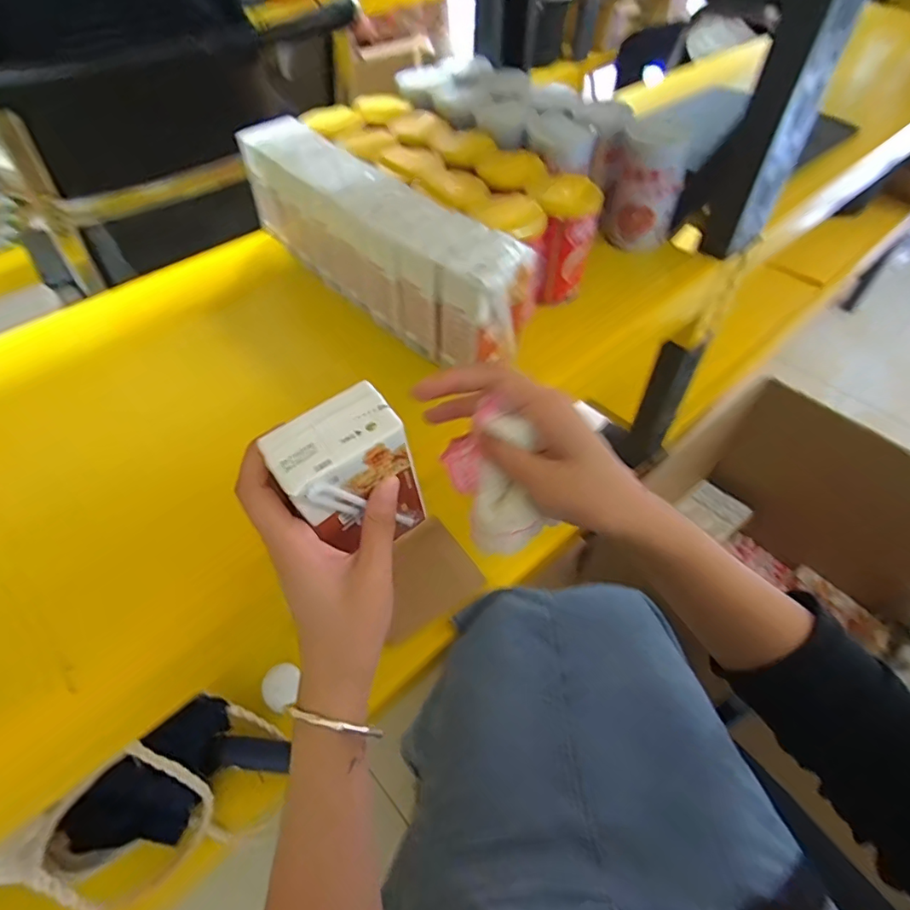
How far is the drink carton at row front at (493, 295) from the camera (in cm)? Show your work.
Opposite edges: (474, 221), (474, 363)
Real size: about 11.5 cm
Size in the image = 363 - 221 = 142 px
Focal length: about 520 px
Depth = focal length * real size / size in the image = 520 * 11.5 / 142 = 42.1 cm
